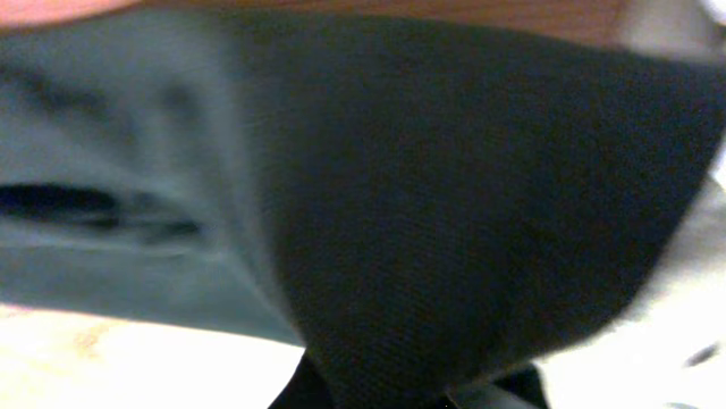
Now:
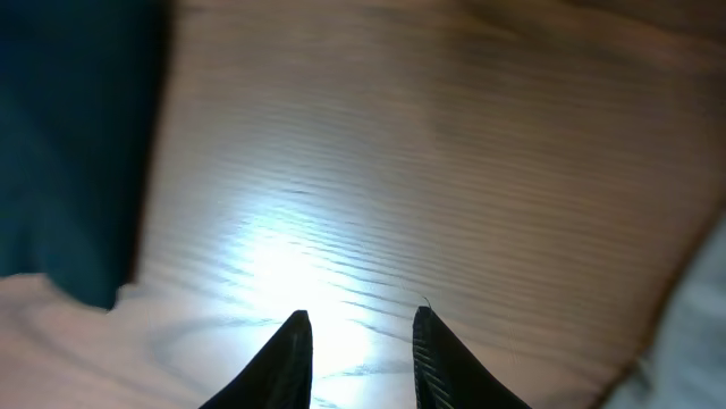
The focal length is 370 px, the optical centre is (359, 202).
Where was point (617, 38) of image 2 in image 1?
out of view
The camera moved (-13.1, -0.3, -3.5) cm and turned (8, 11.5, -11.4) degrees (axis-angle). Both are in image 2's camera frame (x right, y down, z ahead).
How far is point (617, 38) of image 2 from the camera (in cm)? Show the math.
Match in image 1: out of view, so can't triangulate
Depth by eye ≈ 17.5 cm
